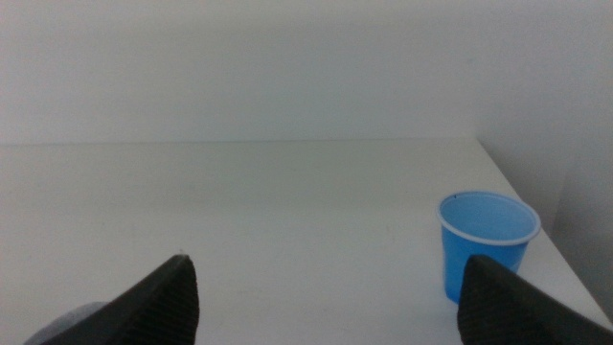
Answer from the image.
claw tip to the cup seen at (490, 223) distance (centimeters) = 27
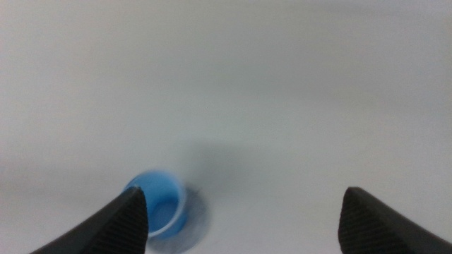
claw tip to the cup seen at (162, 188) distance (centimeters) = 28
